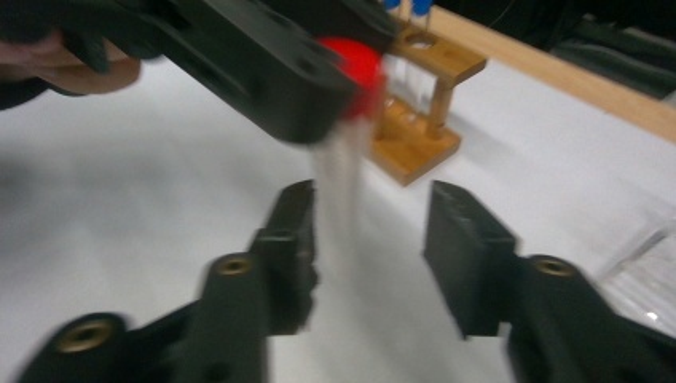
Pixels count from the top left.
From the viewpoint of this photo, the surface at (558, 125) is 31.9 cm away.
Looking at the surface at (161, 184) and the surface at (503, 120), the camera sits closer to the surface at (161, 184).
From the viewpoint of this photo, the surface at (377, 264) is 22.9 cm away.
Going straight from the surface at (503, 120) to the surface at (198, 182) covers 27.7 cm.
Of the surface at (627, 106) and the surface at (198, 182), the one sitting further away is the surface at (627, 106).
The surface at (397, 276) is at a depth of 22.3 cm.
